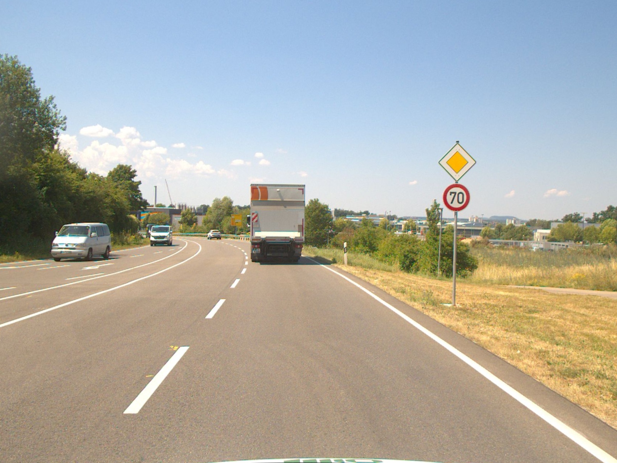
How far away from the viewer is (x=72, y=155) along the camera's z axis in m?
54.0

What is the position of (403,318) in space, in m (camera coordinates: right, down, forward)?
(1.63, 1.42, 10.76)

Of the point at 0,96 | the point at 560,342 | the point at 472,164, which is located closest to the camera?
the point at 560,342

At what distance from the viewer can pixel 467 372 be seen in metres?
6.62

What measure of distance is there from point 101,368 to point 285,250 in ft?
73.5

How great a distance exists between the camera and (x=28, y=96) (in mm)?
35958

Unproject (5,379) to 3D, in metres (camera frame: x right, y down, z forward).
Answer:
(-3.05, 1.41, 6.23)

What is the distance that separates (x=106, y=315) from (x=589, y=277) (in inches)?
847

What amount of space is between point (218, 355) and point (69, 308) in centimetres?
586

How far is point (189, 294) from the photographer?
1455 centimetres

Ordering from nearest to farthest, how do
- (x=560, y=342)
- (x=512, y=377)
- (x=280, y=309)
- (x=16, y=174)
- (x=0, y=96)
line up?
(x=512, y=377) → (x=560, y=342) → (x=280, y=309) → (x=0, y=96) → (x=16, y=174)

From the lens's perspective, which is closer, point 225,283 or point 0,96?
point 225,283

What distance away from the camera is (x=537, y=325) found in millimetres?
10643

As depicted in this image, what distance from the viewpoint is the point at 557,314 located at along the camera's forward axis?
1200 centimetres

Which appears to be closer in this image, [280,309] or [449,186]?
[280,309]

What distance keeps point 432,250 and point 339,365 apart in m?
41.2

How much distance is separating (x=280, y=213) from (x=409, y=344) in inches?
803

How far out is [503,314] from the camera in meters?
11.7

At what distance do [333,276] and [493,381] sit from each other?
47.6 feet

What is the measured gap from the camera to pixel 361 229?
69.3 m

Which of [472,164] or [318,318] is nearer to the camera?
[318,318]

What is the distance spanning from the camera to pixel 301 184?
28587 mm

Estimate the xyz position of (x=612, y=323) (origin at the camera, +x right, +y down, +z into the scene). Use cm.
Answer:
(529, 153, 1090)
